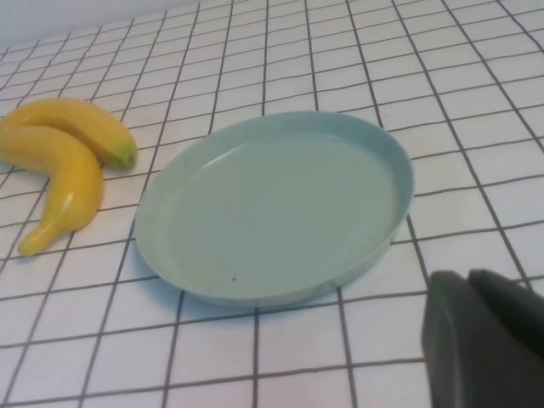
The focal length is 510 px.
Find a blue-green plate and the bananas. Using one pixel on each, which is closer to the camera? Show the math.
Blue-green plate: pixel (272, 205), depth: about 34.6 cm
Bananas: pixel (64, 161), depth: about 38.9 cm
Comparison: 34.6 < 38.9
Closer: blue-green plate
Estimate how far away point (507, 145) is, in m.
0.34
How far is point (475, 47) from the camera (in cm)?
45.5
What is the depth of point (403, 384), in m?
0.23
